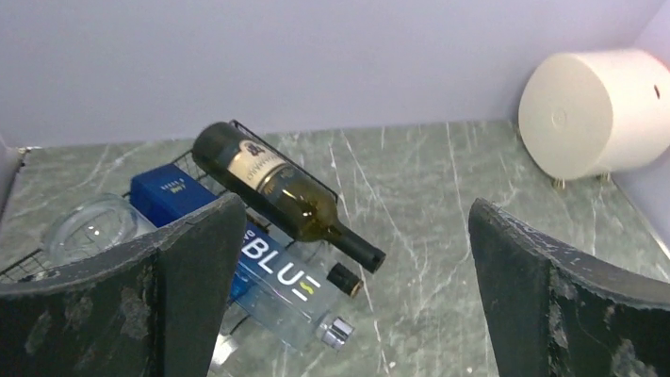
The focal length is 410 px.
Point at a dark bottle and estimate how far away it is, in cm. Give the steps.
Location: (281, 192)
Edges: (201, 134), (380, 265)
Apparent size = √((380 − 201)² + (265 − 134)²) = 222 px
Actual size ≈ 29.2 cm
Distance from the camera = focal length × actual size ÷ apparent size = 410 × 29.2 ÷ 222 = 53.9 cm
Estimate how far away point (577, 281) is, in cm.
7.7
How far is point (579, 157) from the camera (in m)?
0.743
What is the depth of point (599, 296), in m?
0.069
